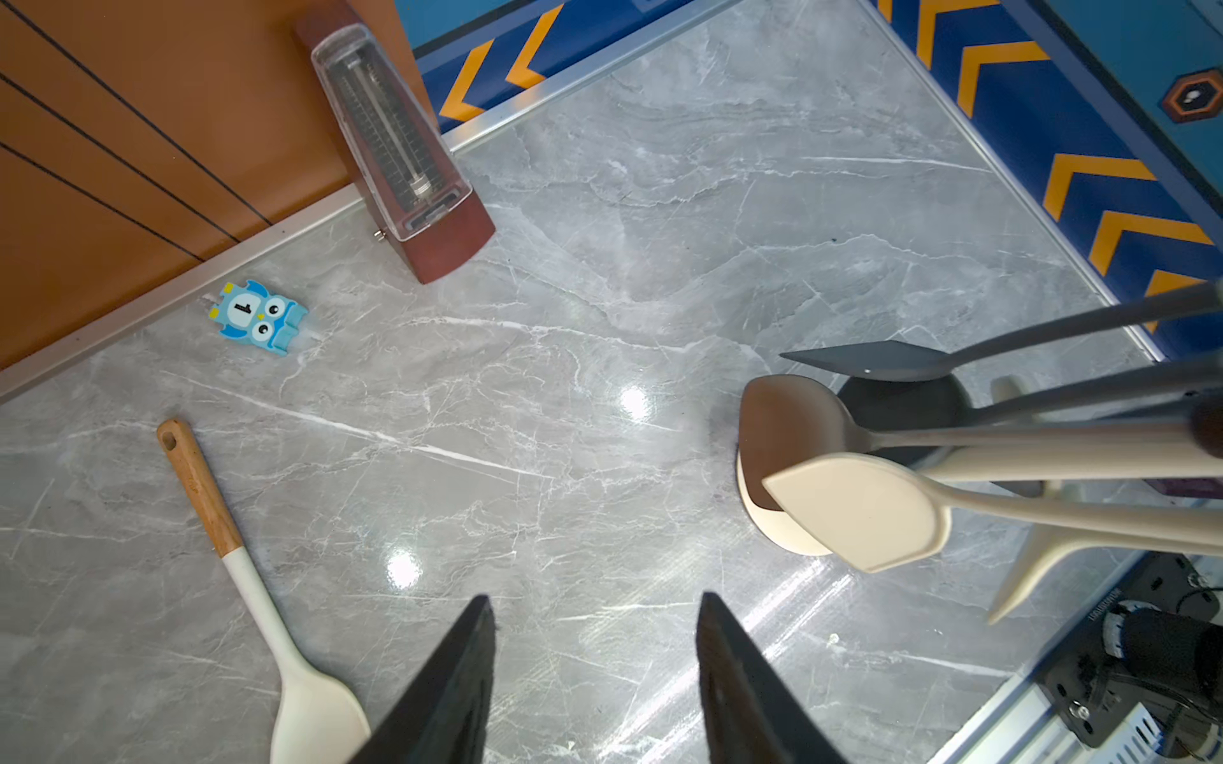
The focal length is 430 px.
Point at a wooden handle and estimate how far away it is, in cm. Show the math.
Location: (176, 438)
Edge pixels: (167, 420), (234, 549)
Span in the image = sqrt((234 - 167)^2 + (549 - 420)^2) = 145 px
Actual span: about 12.2 cm
Depth = focal length * actual span / span in the image = 430 * 12.2 / 145 = 36.2 cm
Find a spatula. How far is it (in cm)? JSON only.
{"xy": [320, 730], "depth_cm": 34.9}
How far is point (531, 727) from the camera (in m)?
0.36
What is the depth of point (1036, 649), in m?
0.41
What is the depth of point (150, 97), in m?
0.31
